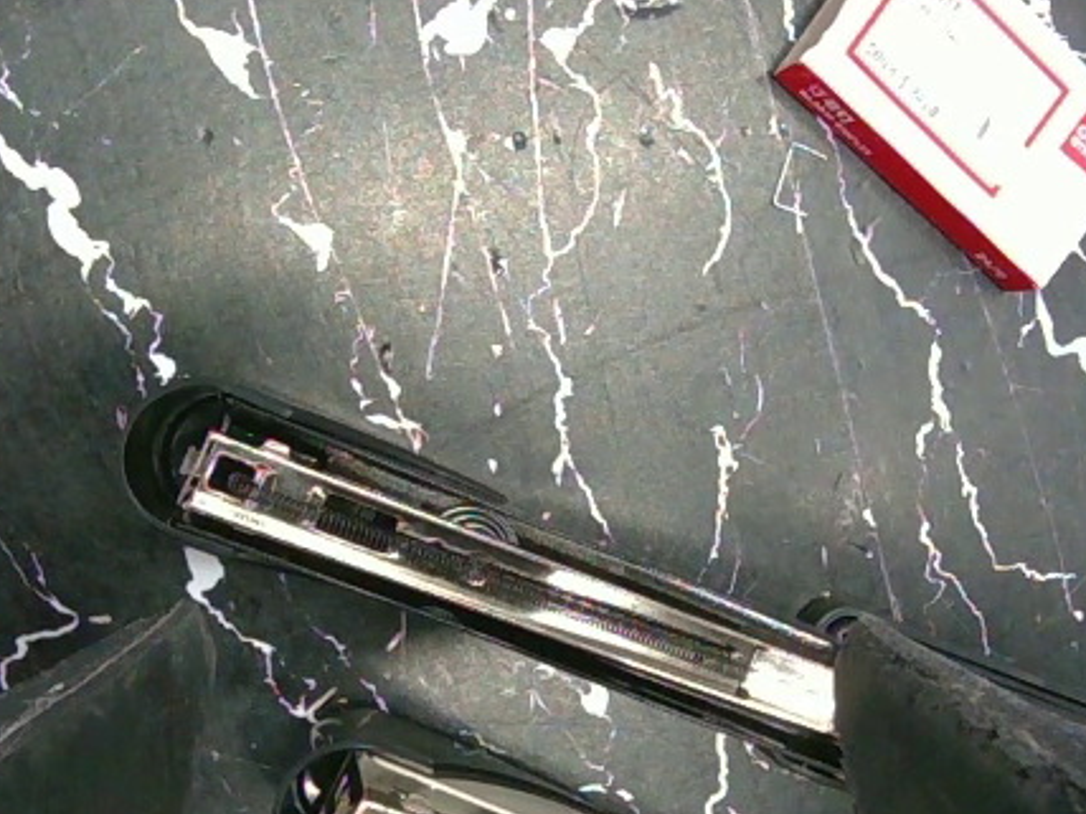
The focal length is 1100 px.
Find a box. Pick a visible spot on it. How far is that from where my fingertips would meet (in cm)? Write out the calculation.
Where the fingertips would meet: at (513, 633), depth ≈ 14.9 cm
Box: at (950, 87), depth ≈ 20.8 cm
Forward = object depth - fingertip depth = 20.8 - 14.9 = 5.9 cm
Right of the fingertips ≈ 8.2 cm
Down from the fingertips ≈ -9.7 cm
Straight-line distance = √(forward² + right² + down²) = √(5.9² + 8.2² + (-9.7)²) = 14.0 cm
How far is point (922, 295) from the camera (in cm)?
22.5
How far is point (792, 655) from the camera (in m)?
0.205
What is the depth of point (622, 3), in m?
0.202
